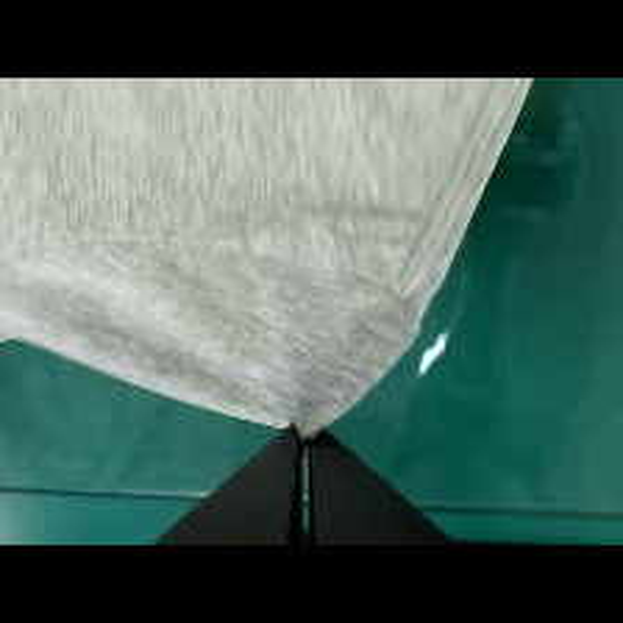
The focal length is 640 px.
The surface at (401, 510) is less than 300 mm from camera, true? yes
The surface at (474, 246) is less than 400 mm from camera, true? yes
The surface at (432, 382) is less than 520 mm from camera, true? yes
The surface at (382, 440) is less than 610 mm from camera, true? yes
The surface at (521, 260) is less than 360 mm from camera, true? yes
The surface at (507, 312) is less than 380 mm from camera, true? yes
The surface at (602, 243): less than 500 mm from camera? yes
